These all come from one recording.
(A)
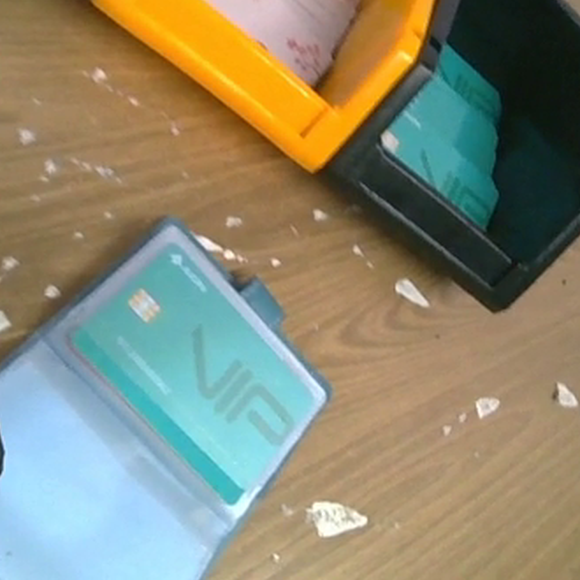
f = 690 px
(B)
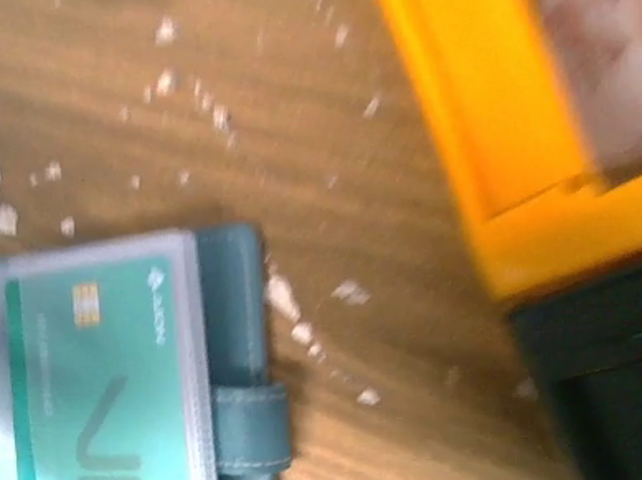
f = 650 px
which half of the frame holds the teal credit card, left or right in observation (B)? left
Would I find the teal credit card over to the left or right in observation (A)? left
